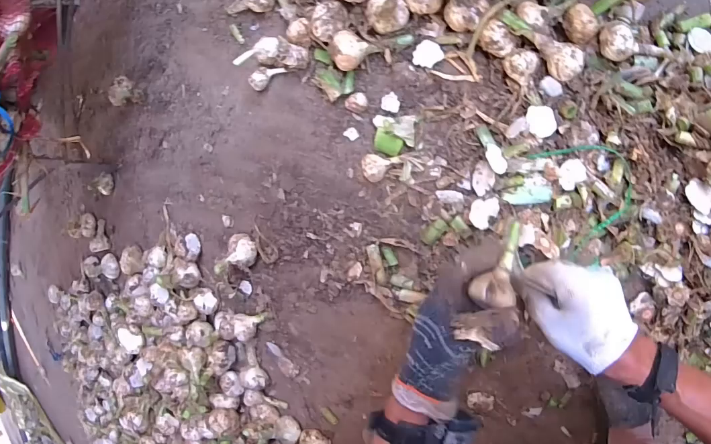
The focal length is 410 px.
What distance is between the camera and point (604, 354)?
302 mm

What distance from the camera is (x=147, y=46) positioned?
0.730 metres

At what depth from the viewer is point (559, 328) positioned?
32.6 cm

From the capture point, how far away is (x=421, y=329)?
0.371 meters

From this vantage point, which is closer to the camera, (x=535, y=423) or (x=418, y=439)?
(x=418, y=439)

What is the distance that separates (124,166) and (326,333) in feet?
1.881

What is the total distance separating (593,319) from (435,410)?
0.167 metres

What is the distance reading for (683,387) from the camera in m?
0.259

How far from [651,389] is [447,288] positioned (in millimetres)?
217

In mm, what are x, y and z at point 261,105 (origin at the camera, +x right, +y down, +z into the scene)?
(-155, -181, 631)

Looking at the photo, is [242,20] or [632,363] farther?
[242,20]

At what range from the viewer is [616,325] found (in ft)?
0.991

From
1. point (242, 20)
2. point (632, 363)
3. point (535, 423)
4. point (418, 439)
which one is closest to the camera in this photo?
point (632, 363)

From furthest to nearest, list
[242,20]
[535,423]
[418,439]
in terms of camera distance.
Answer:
[242,20]
[535,423]
[418,439]

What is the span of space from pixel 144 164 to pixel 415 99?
584mm

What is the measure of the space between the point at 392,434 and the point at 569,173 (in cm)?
35.4

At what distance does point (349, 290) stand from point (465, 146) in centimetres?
27.3

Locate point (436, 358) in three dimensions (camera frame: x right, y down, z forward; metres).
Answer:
(0.067, 0.120, 0.343)

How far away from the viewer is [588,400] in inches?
19.57

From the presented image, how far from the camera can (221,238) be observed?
708 mm

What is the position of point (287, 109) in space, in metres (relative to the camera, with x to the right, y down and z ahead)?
(-0.108, -0.167, 0.609)

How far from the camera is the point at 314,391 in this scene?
2.337 feet
